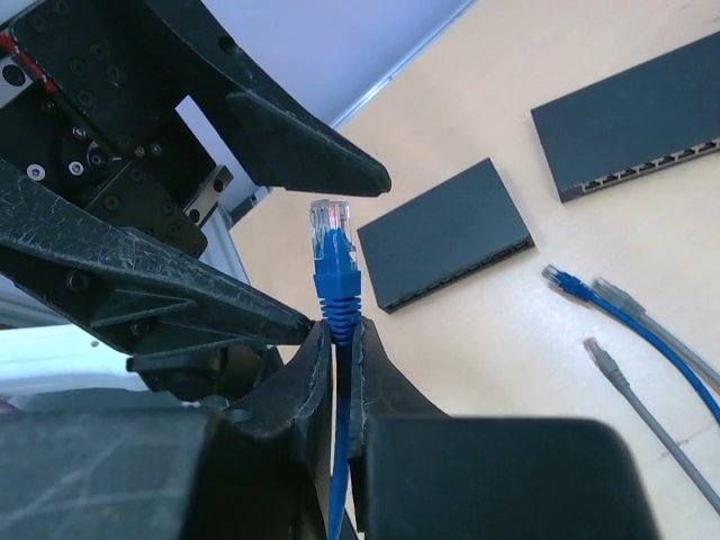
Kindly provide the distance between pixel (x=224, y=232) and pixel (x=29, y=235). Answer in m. About 0.536 m.
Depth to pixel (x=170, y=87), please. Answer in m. About 0.173 m.
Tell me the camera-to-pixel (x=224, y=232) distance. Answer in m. About 0.641 m.
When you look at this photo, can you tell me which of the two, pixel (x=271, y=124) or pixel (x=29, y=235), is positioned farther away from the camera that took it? Pixel (x=271, y=124).
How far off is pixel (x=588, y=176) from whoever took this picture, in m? About 0.380 m.
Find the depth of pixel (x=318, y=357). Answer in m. About 0.108 m.
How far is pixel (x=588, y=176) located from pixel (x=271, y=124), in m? About 0.312 m.
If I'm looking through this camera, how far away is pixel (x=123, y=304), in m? About 0.149 m.
